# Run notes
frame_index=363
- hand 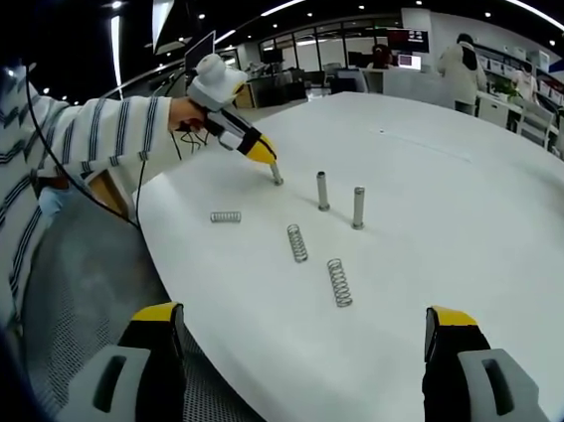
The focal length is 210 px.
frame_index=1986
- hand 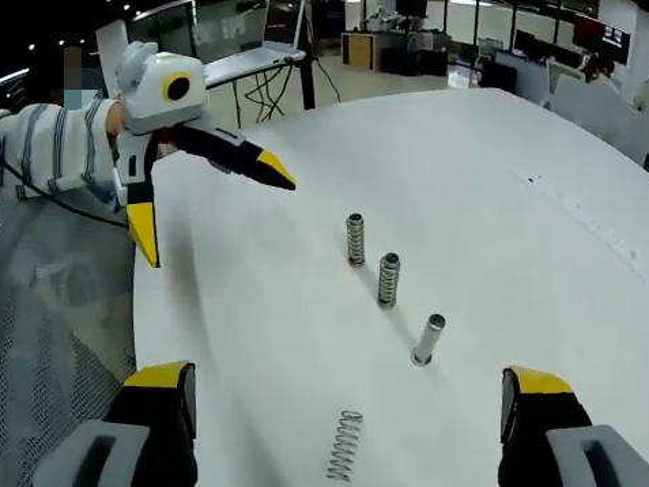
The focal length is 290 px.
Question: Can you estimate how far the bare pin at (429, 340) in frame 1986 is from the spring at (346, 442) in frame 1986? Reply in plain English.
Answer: Approximately 0.094 m.

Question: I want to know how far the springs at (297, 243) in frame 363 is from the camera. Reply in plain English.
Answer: 0.256 m.

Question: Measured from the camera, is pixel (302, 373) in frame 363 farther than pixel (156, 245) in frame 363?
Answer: Nope

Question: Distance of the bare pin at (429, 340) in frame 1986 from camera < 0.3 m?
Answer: Yep

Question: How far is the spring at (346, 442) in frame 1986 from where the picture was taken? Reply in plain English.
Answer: It's roughly 0.166 m from the lens.

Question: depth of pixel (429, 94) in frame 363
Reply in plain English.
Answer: I'd say 0.857 m.

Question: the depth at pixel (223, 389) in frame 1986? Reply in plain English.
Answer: The depth is 0.202 m.

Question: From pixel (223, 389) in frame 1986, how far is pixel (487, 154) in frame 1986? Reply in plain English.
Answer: They're about 0.530 m apart.

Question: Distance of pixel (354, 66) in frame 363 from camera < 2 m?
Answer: Nope

